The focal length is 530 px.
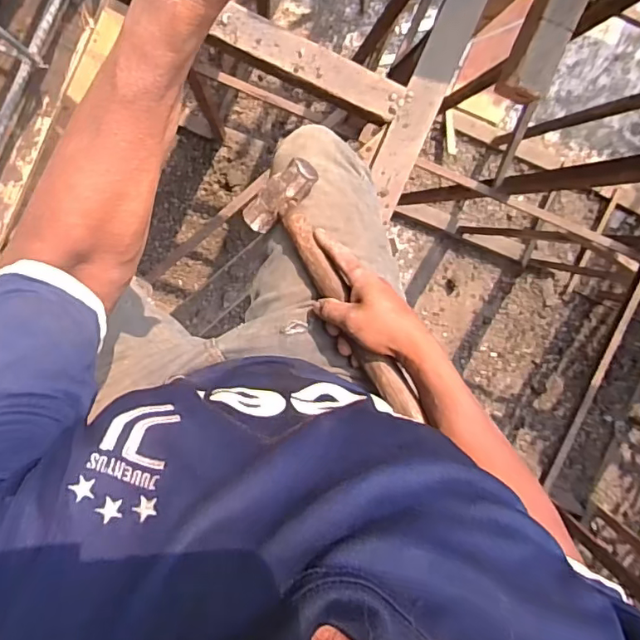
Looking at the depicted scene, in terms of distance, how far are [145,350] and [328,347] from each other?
0.205 meters

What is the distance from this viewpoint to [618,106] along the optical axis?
235.8 cm

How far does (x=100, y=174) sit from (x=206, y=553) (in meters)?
0.211

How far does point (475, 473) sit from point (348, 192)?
15.84 inches

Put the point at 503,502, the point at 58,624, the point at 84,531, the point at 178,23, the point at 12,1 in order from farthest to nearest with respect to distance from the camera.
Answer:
the point at 12,1, the point at 503,502, the point at 178,23, the point at 84,531, the point at 58,624

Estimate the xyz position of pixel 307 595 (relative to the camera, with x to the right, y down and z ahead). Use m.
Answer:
(-0.006, 0.094, 0.204)

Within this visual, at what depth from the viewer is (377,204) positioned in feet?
2.218

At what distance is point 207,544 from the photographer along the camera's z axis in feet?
0.719

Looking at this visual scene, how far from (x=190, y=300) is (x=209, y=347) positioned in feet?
3.982

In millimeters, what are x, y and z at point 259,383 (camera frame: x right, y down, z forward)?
(-49, 45, 415)

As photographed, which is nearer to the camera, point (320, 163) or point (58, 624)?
point (58, 624)

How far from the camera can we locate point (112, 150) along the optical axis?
293 mm

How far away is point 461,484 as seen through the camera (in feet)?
0.971

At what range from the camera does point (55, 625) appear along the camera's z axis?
0.187 m

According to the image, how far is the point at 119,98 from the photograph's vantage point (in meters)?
0.277

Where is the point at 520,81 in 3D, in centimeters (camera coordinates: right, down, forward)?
(26.1, -31.6, 68.7)

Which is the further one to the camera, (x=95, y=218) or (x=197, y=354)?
(x=197, y=354)

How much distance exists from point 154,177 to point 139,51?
0.260 feet

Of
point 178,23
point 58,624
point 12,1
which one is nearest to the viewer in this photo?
point 58,624

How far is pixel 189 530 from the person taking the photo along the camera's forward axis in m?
0.220

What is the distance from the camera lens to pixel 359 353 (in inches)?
22.24

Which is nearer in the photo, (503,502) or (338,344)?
(503,502)

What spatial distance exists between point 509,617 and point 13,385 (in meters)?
0.240
